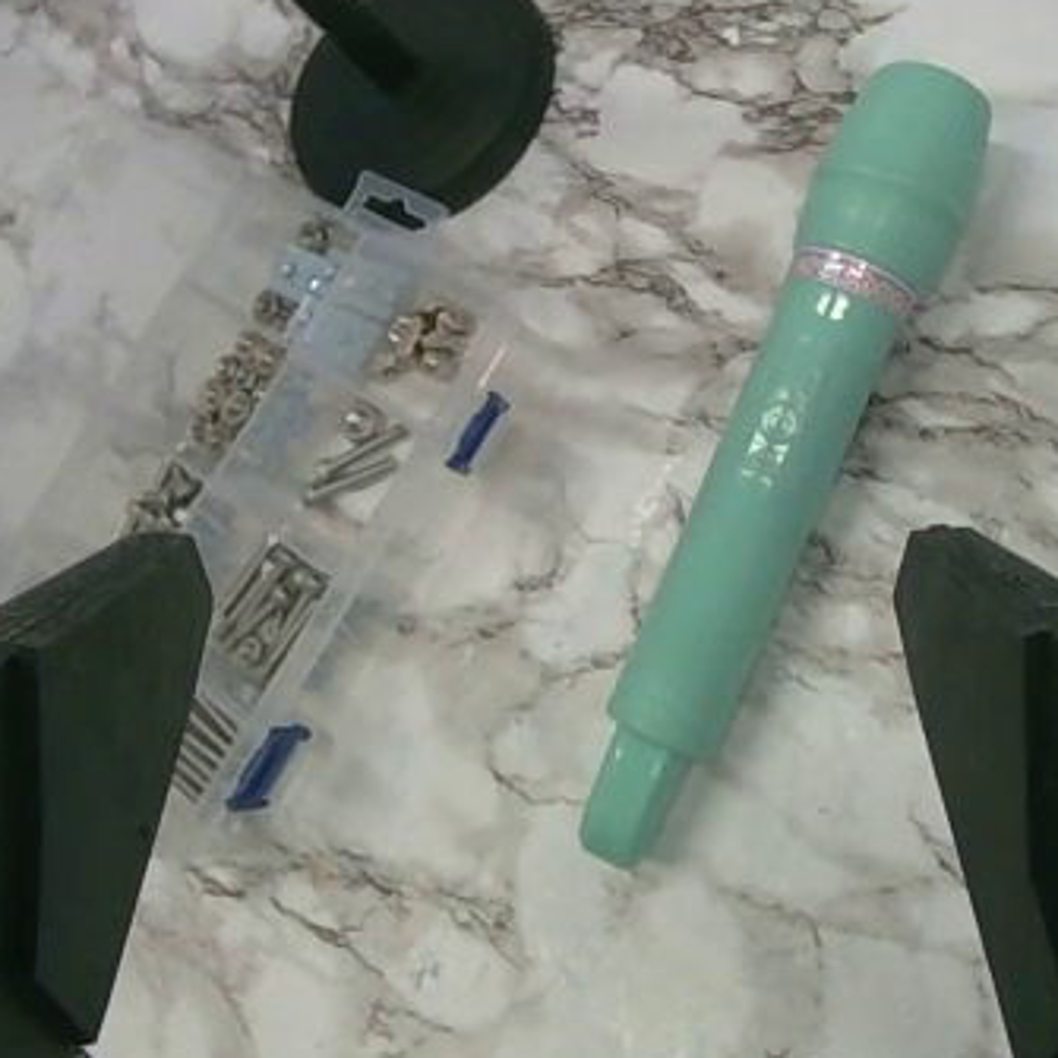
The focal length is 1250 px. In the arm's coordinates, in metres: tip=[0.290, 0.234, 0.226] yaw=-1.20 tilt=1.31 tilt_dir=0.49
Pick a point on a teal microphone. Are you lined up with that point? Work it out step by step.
Teal microphone: pixel (901, 168)
Where the gripper would land if lowered vertically: (900, 766)
Error right in the image ≈ 0.026 m
Error up in the image ≈ 0.150 m
Image right, in the arm's axes = (cos(yaw), sin(yaw)) = (cos(-1.20), sin(-1.20)) = (0.362, -0.932)
Image up, in the arm's axes = (-sin(yaw), cos(yaw)) = (0.932, 0.362)
Move = error right * image right + error up * image up = 0.026 * (0.362, -0.932) + 0.150 * (0.932, 0.362) = (0.149, 0.030) m
Goal = tip + move = (0.290, 0.234) + (0.149, 0.030) = (0.439, 0.264) m
Length of the move = sqrt(0.149^2 + 0.030^2) = 0.152 m
Lined up (within 0.02 m)? 0.152 >= 0.02, so no
